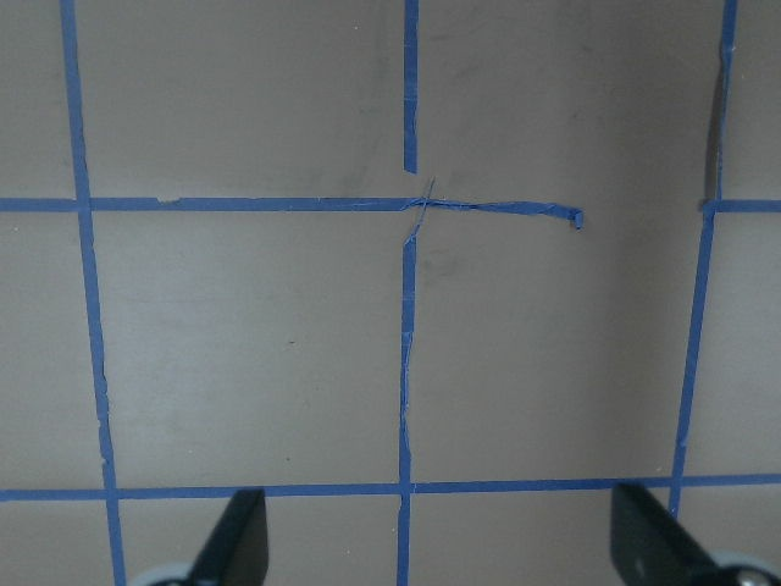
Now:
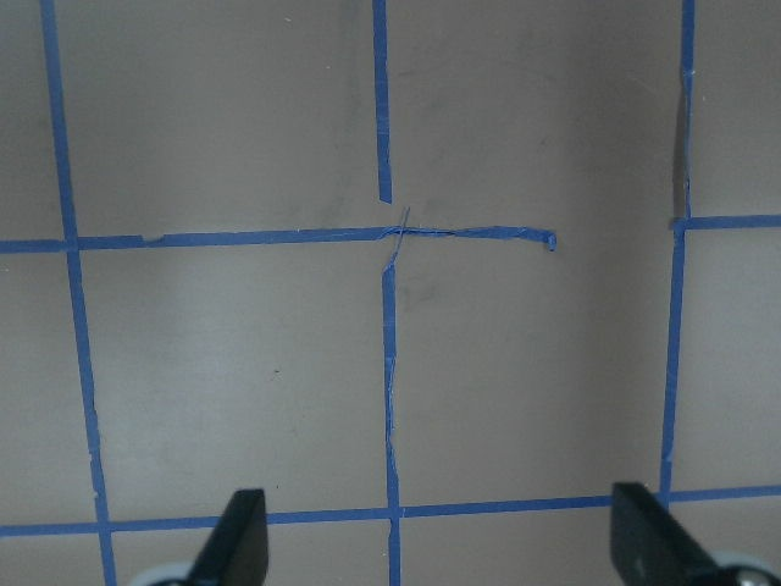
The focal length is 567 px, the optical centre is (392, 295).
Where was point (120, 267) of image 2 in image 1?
[133, 230]
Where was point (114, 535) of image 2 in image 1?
[121, 502]
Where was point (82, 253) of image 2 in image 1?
[94, 214]
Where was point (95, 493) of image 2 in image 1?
[103, 460]
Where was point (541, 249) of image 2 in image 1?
[567, 227]
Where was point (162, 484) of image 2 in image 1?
[172, 452]
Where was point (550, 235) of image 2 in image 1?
[578, 212]
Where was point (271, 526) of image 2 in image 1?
[279, 500]
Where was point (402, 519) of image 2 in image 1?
[412, 495]
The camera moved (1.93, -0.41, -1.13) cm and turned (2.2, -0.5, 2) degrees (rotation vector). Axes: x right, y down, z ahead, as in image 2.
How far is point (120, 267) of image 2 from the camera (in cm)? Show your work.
Match in image 1: (133, 230)
Lens distortion: small
With the camera's turn undone = (133, 230) rotated by (-2.2, 0.5, -2) degrees = (138, 261)
Parallax in x = 138 - 120 = 18 px
Pixels from centre = 138 - 392 = -254 px
Depth = (focal length * move right - pixels from centre * move ahead) / parallax = (567 * 1.93 - (-254) * (-1.13)) / 18 = (1094.31 - 287.02) / 18 = 807.29 / 18 = 44.8 cm
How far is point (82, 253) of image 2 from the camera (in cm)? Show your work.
Match in image 1: (94, 214)
Lens distortion: small
With the camera's turn undone = (94, 214) rotated by (-2.2, 0.5, -2) degrees = (99, 247)
Parallax in x = 99 - 82 = 17 px
Pixels from centre = 99 - 392 = -293 px
Depth = (focal length * move right - pixels from centre * move ahead) / parallax = (567 * 1.93 - (-293) * (-1.13)) / 17 = (1094.31 - 331.09) / 17 = 763.22 / 17 = 44.9 cm
